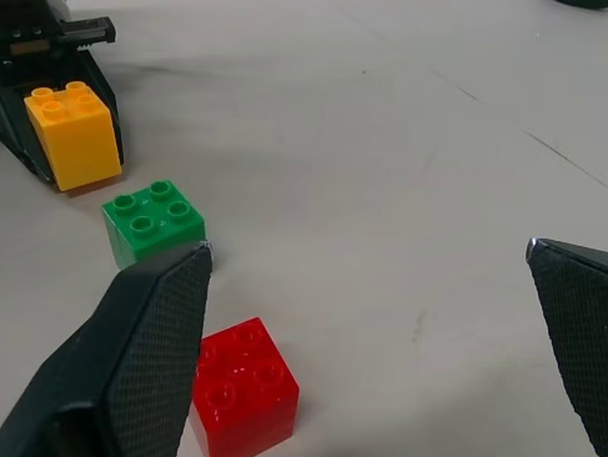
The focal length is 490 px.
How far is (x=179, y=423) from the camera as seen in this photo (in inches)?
3.21

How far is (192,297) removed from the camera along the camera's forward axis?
9.0cm

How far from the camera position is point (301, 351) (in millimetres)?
199

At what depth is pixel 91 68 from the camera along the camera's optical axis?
10.89 inches

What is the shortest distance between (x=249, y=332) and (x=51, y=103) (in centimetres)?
14.4

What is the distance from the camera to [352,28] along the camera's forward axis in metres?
0.430

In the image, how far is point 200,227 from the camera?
0.662ft

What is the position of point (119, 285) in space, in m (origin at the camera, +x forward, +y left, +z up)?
(0.074, 0.027, -0.008)

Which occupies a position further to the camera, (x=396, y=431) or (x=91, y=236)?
(x=91, y=236)

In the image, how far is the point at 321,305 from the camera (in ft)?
0.706

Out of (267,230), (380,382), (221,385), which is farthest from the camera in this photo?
(267,230)

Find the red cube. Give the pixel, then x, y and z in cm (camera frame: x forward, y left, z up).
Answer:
(242, 395), at (14.8, 1.8, -4.9)

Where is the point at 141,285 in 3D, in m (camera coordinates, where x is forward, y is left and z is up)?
(0.074, 0.024, -0.008)

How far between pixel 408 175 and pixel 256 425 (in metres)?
0.176

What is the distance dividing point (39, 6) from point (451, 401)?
0.278 meters

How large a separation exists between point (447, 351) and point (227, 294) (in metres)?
0.095

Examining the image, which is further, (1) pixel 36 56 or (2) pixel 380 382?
(1) pixel 36 56

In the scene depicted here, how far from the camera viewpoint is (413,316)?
213 millimetres
